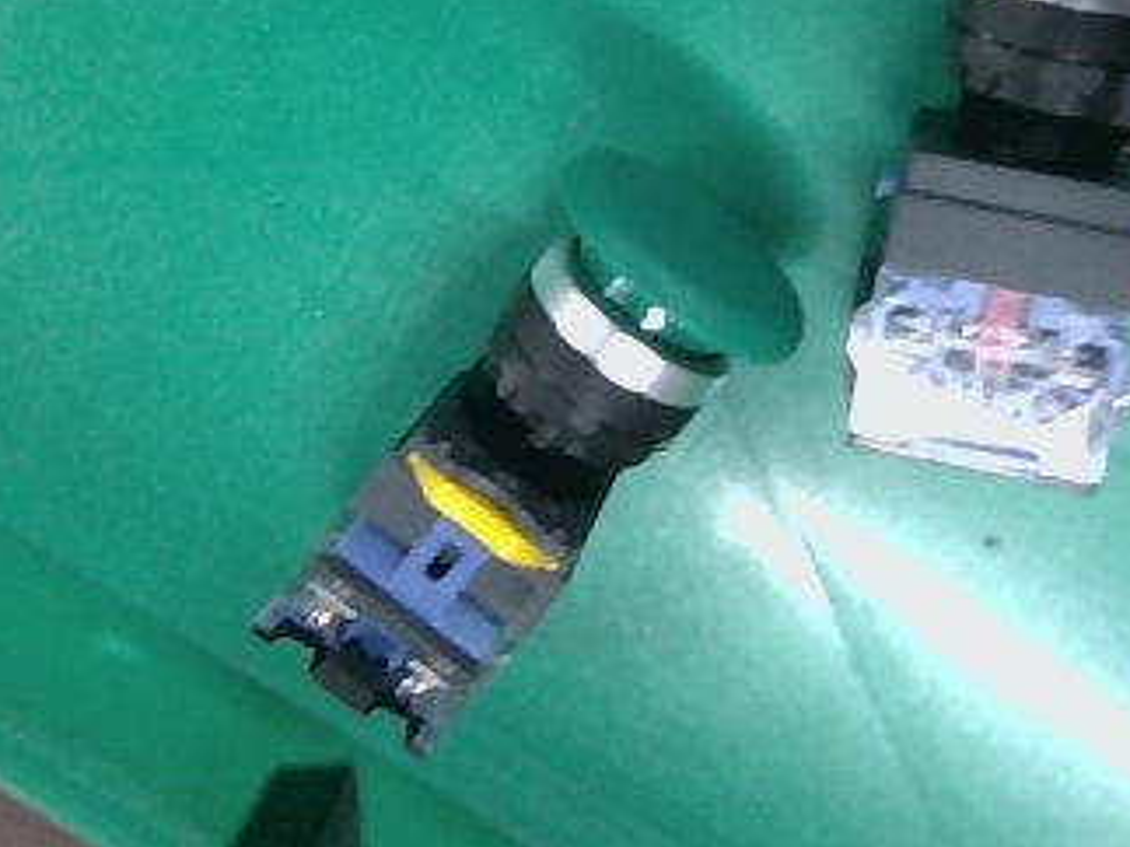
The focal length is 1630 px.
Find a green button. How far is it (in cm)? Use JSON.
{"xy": [673, 257], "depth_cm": 20.4}
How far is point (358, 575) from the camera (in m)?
0.210
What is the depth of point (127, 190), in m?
0.239
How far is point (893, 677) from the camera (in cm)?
24.4
